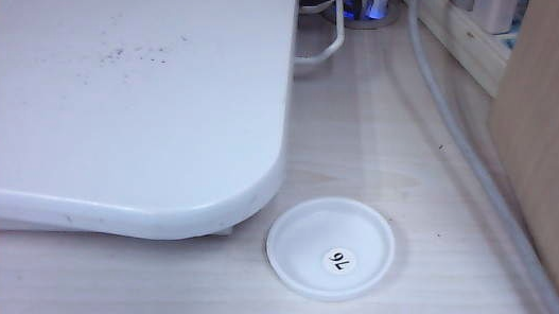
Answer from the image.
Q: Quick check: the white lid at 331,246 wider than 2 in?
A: yes
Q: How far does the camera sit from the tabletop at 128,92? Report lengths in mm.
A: The depth is 257 mm.
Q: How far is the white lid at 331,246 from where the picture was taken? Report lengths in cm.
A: Roughly 27 cm.
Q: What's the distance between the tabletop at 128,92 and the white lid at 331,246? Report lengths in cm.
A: They're about 14 cm apart.
